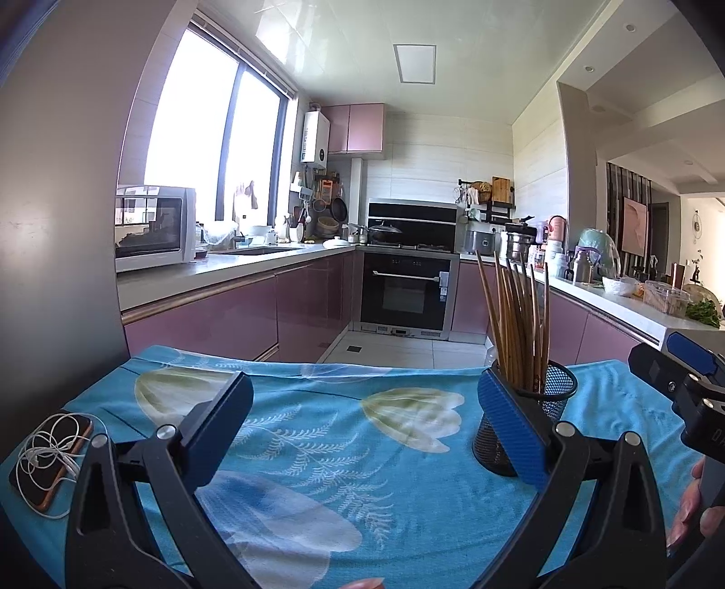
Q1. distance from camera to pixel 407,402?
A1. About 33.8 cm.

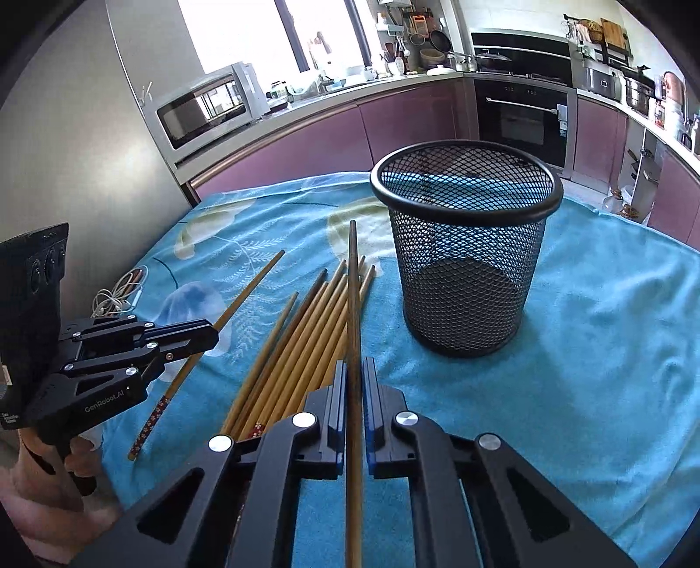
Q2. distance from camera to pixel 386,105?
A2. About 98.9 cm.

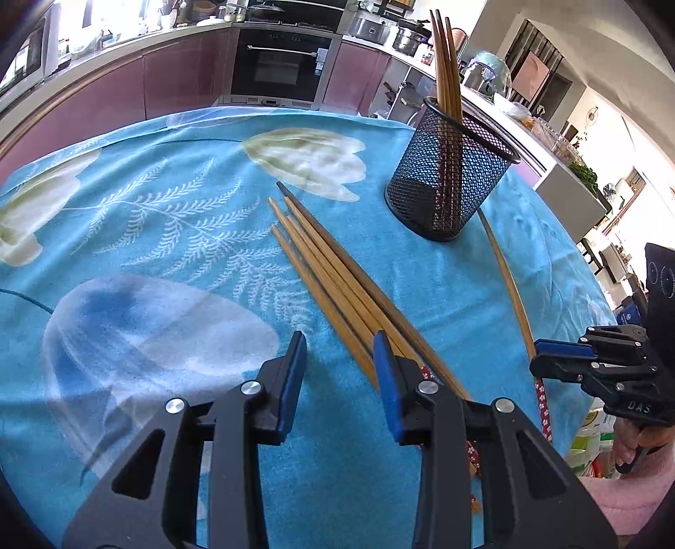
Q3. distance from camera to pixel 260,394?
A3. About 7.4 cm.

